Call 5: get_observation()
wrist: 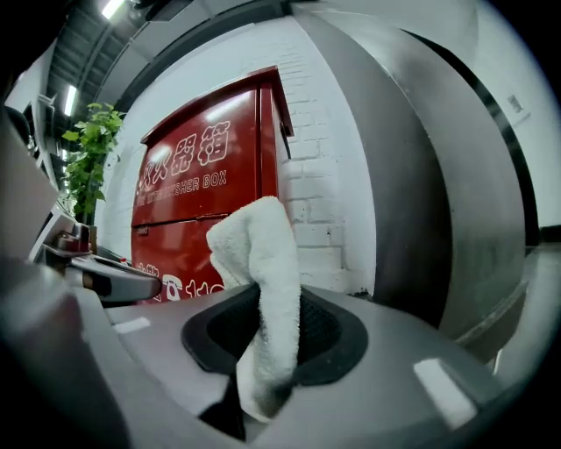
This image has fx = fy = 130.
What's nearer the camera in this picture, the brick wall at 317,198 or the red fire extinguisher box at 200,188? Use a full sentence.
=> Of the brick wall at 317,198 and the red fire extinguisher box at 200,188, nearest the camera position is the red fire extinguisher box.
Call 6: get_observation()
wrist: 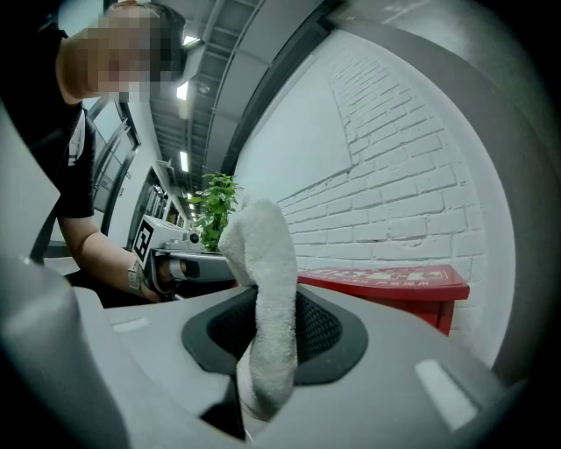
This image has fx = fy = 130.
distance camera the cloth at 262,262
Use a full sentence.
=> In camera coordinates, the cloth at 262,262 has a depth of 9.5 cm.
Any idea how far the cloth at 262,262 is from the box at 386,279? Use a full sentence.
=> distance from the cloth at 262,262 to the box at 386,279 is roughly 24.3 cm
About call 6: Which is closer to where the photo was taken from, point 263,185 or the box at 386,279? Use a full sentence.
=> Of the box at 386,279 and point 263,185, the one nearer the lens is the box at 386,279.
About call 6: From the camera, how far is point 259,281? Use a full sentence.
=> Measured from the camera, point 259,281 is 9.1 cm away.
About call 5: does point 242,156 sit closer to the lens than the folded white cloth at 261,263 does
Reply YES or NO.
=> NO
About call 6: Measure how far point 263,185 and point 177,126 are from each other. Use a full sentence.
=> The Euclidean distance from point 263,185 to point 177,126 measures 305.3 cm.
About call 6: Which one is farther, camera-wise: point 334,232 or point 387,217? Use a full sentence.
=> Between point 334,232 and point 387,217, the greater distance from the camera belongs to point 334,232.
